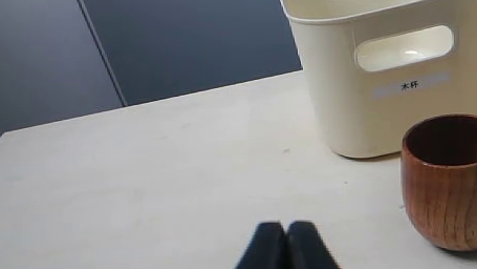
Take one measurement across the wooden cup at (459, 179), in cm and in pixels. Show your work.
Real size ≈ 10.4 cm
Endpoints: (459, 115), (459, 251)
Size in the image = 251 − 115 = 136 px
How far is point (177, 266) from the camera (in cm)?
43.6
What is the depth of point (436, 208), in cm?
35.6
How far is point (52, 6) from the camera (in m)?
1.015
